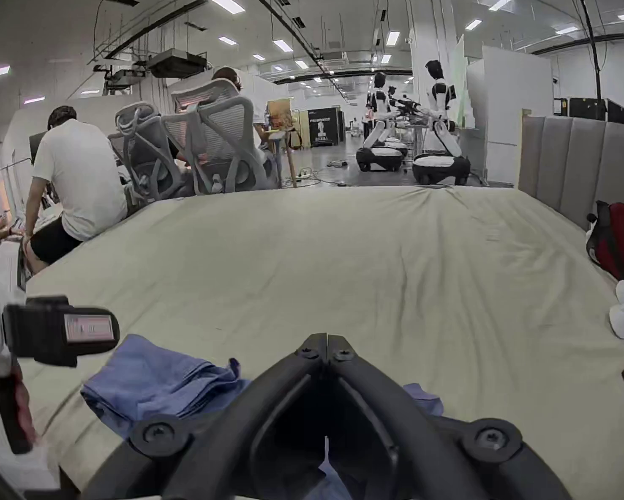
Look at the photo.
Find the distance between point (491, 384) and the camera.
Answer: 20.3 cm.
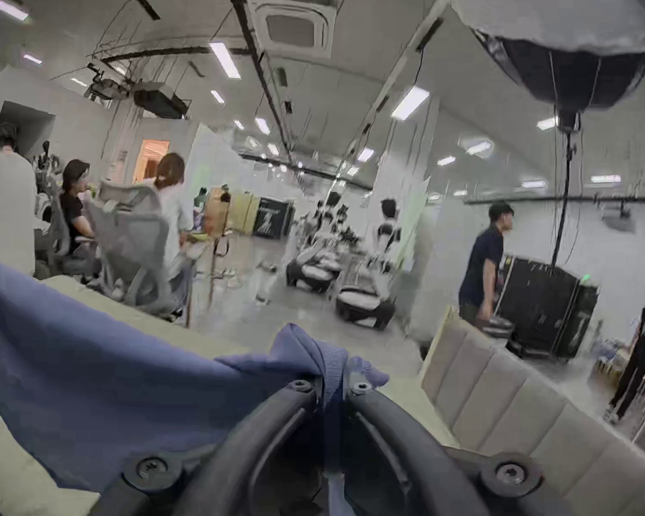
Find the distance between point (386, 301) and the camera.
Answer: 283.7 cm.
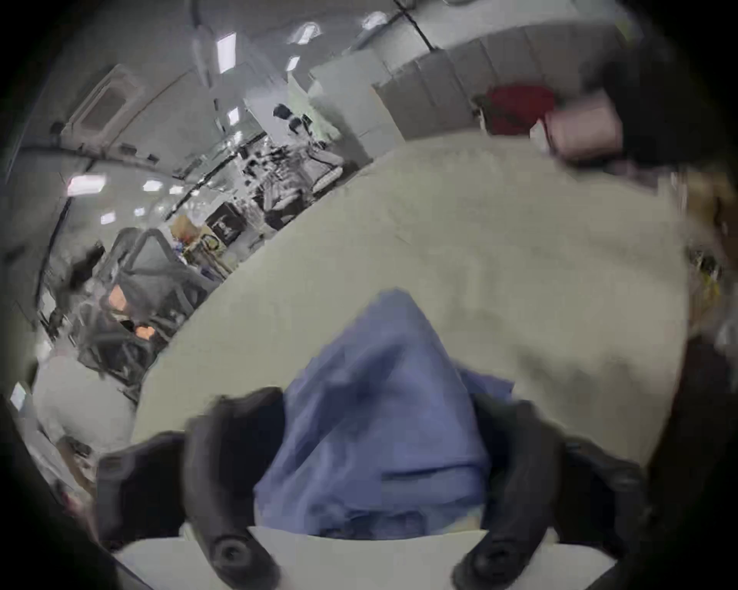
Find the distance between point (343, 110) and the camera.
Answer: 216.8 cm.
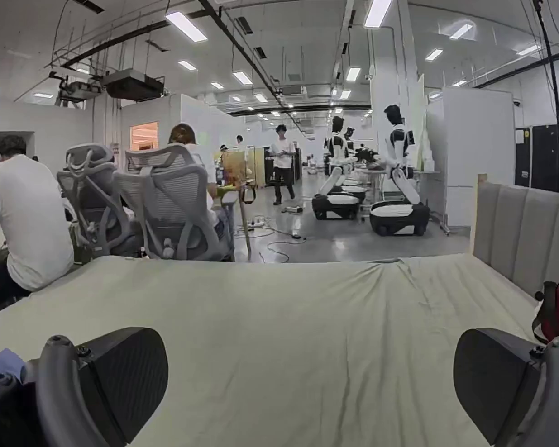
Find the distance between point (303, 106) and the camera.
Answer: 706.7 cm.
